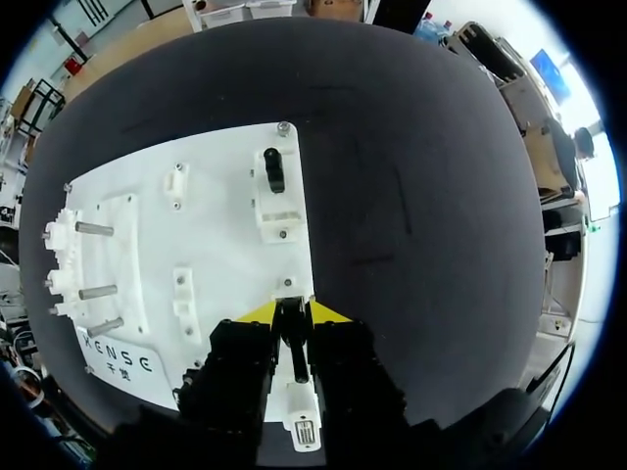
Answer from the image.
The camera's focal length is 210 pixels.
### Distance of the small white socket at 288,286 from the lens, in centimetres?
13.5 centimeters

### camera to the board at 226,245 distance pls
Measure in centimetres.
13.6 centimeters

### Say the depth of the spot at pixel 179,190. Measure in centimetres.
13.2 centimeters

